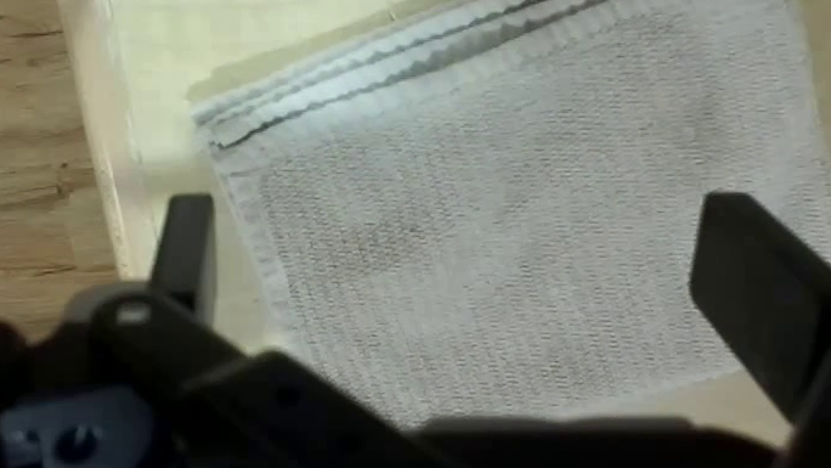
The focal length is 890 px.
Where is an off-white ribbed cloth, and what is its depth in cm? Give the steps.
Location: (474, 164)
Opposite edges: (266, 306), (814, 103)
Apparent span = sqrt((814 - 266)**2 + (306 - 103)**2) = 584 px
True span ~ 21.3 cm
Distance = focal length * true span / apparent span = 890 * 21.3 / 584 = 32.5 cm
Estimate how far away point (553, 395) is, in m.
0.369
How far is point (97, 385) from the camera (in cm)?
11.0
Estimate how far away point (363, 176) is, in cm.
33.8
